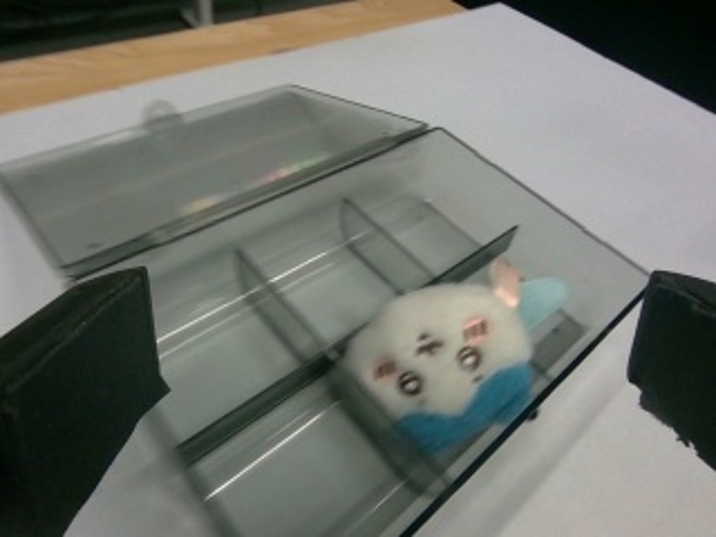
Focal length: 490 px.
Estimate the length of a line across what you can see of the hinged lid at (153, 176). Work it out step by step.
True span: about 20.4 cm
Endpoints: (30, 224), (349, 101)
Span in pixels = sqrt((349 - 30)^2 + (224 - 101)^2) = 342 px
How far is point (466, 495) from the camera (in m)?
0.172
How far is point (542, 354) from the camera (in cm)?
21.2
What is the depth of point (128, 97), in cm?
30.1
